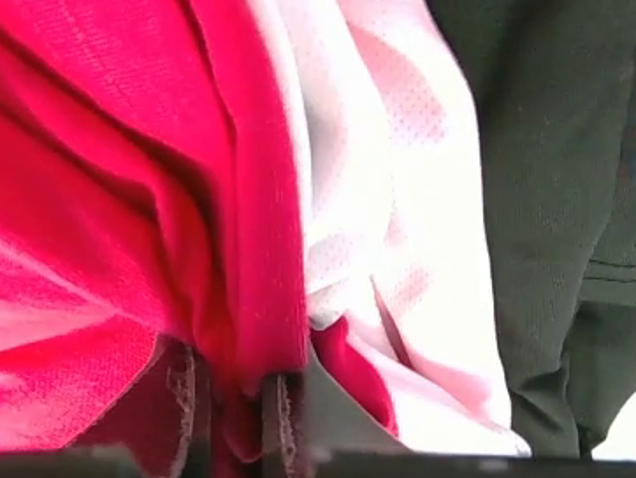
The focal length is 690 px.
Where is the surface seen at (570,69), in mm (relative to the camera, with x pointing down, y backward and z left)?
(-30, -123, -44)

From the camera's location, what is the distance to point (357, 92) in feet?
0.344

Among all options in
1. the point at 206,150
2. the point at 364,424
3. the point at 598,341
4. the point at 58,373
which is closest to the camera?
the point at 364,424

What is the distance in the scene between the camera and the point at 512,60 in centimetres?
12.4

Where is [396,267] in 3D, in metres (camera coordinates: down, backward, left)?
(0.005, -0.128, -0.014)

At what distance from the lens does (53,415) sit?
142 mm

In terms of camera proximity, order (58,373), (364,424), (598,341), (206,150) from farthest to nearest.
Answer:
(598,341), (58,373), (206,150), (364,424)

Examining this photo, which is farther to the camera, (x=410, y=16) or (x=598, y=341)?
(x=598, y=341)

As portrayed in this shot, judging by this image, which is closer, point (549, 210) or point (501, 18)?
point (501, 18)

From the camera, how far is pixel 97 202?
4.45 inches

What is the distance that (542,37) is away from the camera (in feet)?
0.398

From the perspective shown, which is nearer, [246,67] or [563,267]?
[246,67]

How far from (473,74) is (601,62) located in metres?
0.021

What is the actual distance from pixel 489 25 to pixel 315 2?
37 mm

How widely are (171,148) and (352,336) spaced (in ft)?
0.163

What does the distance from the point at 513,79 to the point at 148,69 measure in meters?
0.065

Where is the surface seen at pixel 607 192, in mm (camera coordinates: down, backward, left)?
(-9, -140, -56)

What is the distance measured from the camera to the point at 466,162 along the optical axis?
0.392ft

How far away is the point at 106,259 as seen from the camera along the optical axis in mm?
113

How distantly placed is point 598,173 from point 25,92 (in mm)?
106

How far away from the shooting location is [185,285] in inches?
4.49

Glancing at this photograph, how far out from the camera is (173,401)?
0.091 metres

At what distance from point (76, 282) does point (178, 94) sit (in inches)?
1.44
